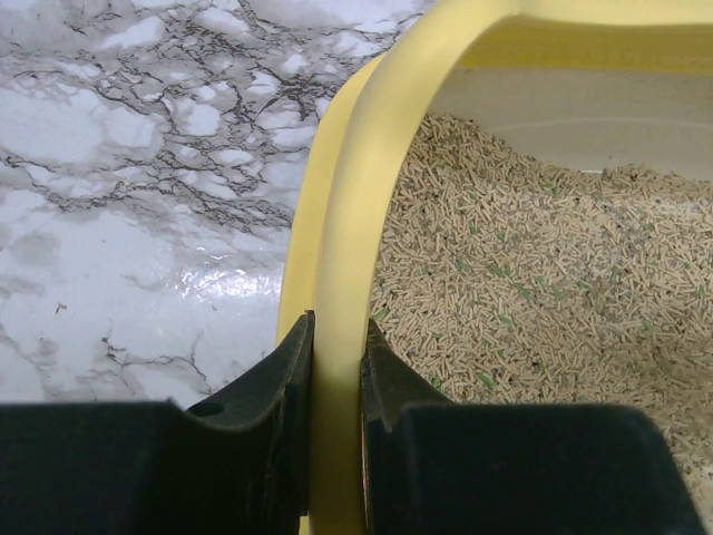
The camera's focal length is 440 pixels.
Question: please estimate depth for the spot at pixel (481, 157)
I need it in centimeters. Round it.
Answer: ~23 centimeters

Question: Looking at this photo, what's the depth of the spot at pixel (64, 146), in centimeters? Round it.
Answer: ~27 centimeters

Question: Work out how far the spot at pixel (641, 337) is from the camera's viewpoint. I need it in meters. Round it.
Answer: ~0.23 meters

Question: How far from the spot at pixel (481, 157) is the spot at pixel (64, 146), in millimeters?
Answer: ~252 millimeters

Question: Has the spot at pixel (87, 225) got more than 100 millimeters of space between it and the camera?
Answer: yes

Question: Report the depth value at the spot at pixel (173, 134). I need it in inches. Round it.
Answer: ~11 inches

